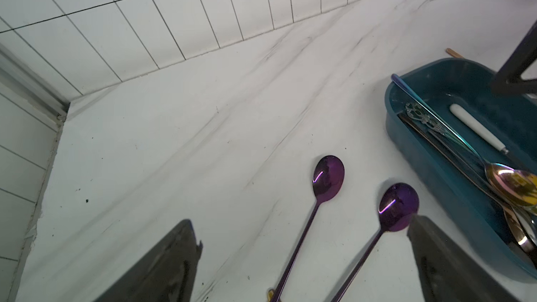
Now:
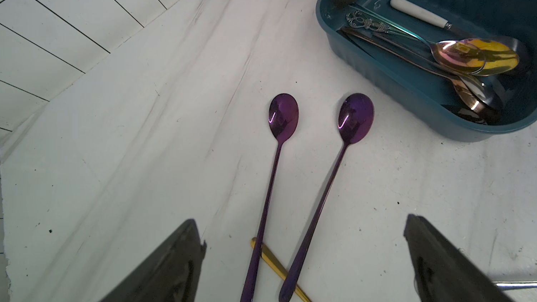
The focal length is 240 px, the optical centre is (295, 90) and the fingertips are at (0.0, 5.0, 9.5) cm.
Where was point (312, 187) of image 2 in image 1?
[340, 261]
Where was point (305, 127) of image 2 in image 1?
[345, 195]
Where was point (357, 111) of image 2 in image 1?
[403, 202]
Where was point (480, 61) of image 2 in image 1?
[534, 198]
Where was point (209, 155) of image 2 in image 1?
[248, 187]
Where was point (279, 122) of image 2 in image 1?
[324, 182]
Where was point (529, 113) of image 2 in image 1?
out of view
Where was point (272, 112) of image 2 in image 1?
[320, 170]
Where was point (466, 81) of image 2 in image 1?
[517, 214]
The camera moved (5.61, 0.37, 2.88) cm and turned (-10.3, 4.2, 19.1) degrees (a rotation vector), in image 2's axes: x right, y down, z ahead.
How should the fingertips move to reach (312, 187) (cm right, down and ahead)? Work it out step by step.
Same point in image 1: (340, 261)
Lens distortion: small, but non-square pixels can throw off triangulation
Depth by eye ≈ 25.9 cm
Right of the camera ≈ 1.8 cm
Down from the camera ≈ 9.8 cm
From the fingertips = (right, down, depth) - fingertips = (1.8, 9.8, 25.9) - (0.0, 5.0, 9.5) = (1.8, 4.8, 16.4) cm
Between the fingers? no
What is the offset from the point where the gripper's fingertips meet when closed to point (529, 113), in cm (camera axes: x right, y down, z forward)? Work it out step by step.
Same point in image 1: out of view, so can't triangulate
Depth by eye ≈ 19.0 cm
Right of the camera = (x - centre x) * depth / focal length = (529 - 295) * 19.0 / 240 = 18.5 cm
Down from the camera = (y - centre y) * depth / focal length = (113 - 90) * 19.0 / 240 = 1.8 cm
From the fingertips = (right, down, depth) - fingertips = (18.5, 1.8, 19.0) - (0.0, 5.0, 9.5) = (18.5, -3.2, 9.5) cm
Between the fingers? no
